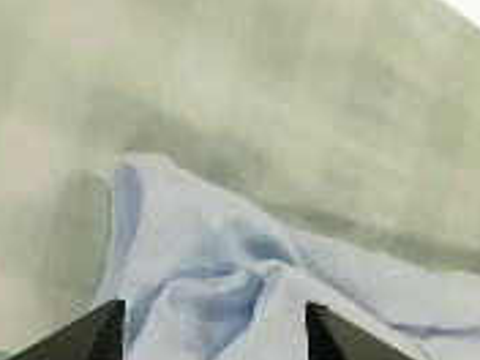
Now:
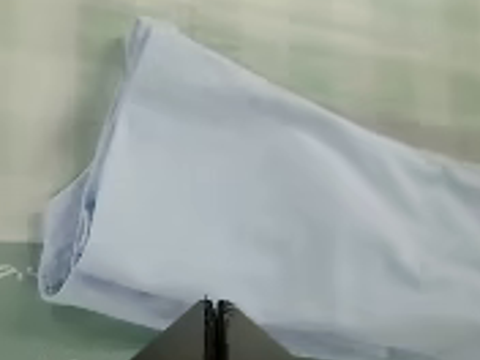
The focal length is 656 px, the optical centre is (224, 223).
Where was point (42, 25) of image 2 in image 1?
[288, 186]
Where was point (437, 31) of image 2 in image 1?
out of view
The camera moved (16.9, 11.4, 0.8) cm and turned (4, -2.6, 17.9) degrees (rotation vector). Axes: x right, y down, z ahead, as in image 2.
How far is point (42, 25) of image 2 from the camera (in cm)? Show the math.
In image 1: (288, 186)
Lens distortion: small
With the camera's turn undone = (288, 186) rotated by (-4, 2.6, -17.9) degrees = (310, 208)
Disparity in x = 310 - 42 = 268 px
Pixels from centre = 310 - 224 = 86 px
Depth = (focal length × move right - pixels from centre × move ahead) / disparity = (656 × 16.9 - 86 × 0.8) / 268 = (11086.4 - 68.8) / 268 = 11017.6 / 268 = 41.1 cm
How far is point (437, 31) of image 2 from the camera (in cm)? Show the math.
In image 1: out of view, so can't triangulate
Depth ≈ 54.5 cm
